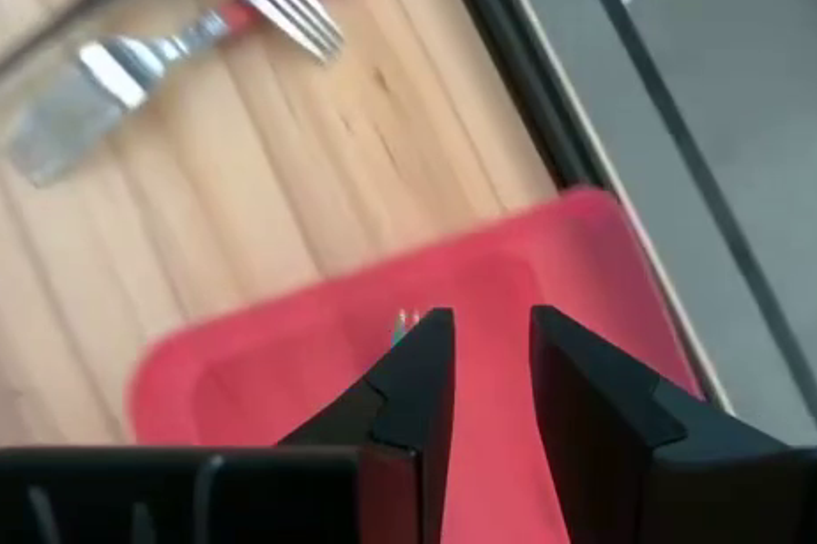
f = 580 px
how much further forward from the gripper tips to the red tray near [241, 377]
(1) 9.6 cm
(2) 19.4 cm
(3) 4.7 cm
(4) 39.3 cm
(1)
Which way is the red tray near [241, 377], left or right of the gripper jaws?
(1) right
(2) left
(2)
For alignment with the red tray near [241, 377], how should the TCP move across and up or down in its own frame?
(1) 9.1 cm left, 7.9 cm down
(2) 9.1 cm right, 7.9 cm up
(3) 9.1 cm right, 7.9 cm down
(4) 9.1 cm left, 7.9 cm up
(1)
